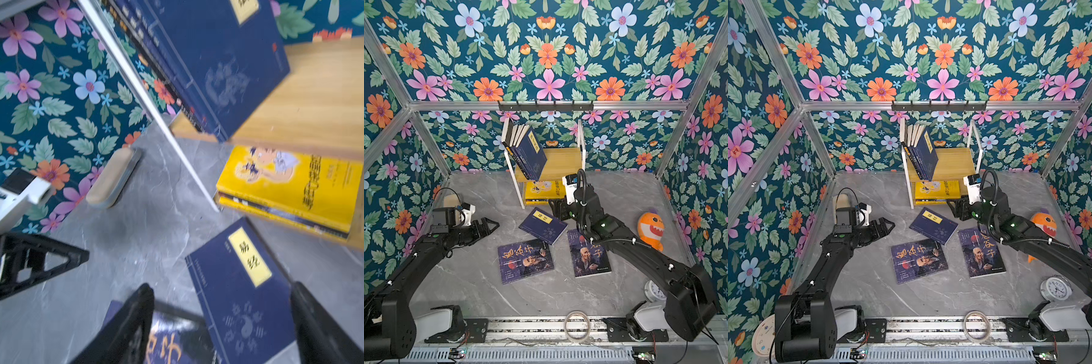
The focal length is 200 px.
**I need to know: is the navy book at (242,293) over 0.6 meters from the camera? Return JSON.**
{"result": false}

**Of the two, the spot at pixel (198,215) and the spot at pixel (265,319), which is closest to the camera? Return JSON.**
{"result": "spot at pixel (265,319)"}

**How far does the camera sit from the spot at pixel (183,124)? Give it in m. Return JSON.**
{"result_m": 0.280}

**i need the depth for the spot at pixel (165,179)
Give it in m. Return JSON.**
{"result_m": 0.553}

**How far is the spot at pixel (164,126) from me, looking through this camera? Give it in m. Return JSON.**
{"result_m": 0.273}

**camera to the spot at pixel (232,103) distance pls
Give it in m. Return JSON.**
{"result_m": 0.214}

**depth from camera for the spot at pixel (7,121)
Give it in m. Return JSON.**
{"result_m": 0.575}

